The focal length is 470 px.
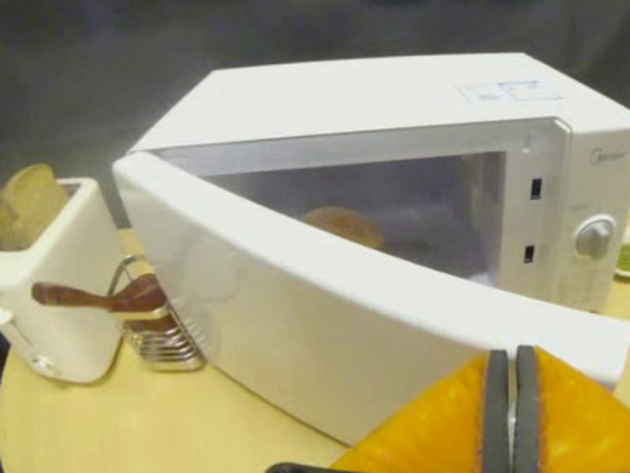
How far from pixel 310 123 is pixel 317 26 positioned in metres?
0.396

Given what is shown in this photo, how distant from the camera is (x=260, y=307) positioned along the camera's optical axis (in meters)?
0.260

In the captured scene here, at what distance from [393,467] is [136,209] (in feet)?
0.949

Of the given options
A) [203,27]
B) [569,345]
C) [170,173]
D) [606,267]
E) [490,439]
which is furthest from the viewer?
[203,27]

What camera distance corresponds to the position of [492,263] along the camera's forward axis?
18.18 inches

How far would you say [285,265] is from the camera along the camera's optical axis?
21.3 cm

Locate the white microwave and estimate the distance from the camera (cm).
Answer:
[396, 112], 36.3 cm

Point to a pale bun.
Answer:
(339,226)

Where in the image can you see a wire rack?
(160, 333)

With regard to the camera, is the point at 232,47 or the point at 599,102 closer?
the point at 599,102

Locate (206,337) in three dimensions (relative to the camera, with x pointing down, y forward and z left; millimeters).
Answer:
(105, 405, 106)

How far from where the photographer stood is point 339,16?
0.647m

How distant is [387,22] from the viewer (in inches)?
25.90

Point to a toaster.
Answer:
[65,246]

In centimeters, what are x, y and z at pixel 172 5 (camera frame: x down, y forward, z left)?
(-36.5, 60.4, 25.6)

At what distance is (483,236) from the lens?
0.476 metres

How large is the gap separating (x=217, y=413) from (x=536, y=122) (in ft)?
1.474

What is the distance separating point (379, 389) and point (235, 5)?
0.634 m

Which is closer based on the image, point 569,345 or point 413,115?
point 569,345

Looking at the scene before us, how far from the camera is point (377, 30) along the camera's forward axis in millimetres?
666

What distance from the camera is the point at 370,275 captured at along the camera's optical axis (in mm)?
192
